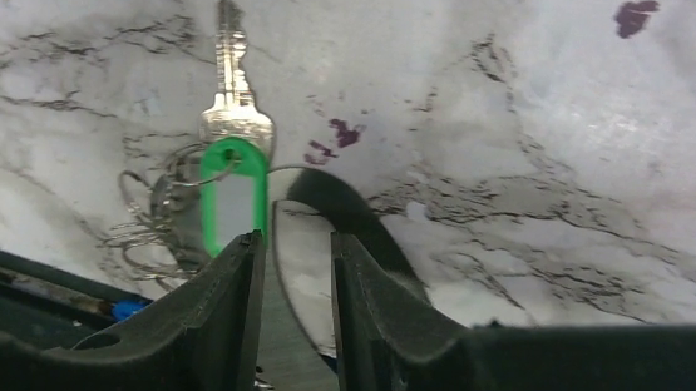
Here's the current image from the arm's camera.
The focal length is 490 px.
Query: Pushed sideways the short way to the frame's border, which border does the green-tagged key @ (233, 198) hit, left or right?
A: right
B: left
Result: B
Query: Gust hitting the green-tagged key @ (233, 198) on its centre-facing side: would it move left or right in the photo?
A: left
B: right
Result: A
